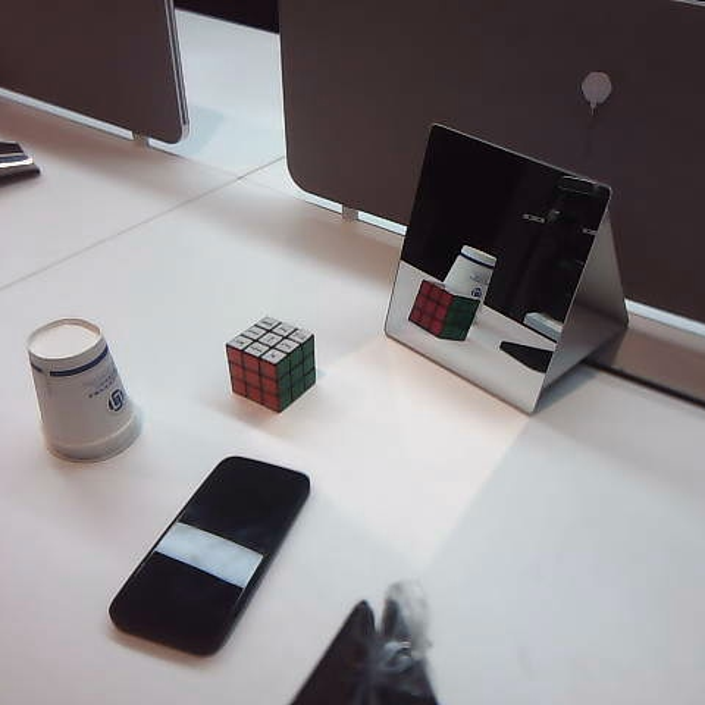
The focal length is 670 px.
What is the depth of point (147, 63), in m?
0.956
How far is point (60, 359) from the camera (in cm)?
50.1
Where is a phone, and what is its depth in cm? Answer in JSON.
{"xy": [210, 552], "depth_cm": 48.6}
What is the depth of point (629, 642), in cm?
47.1
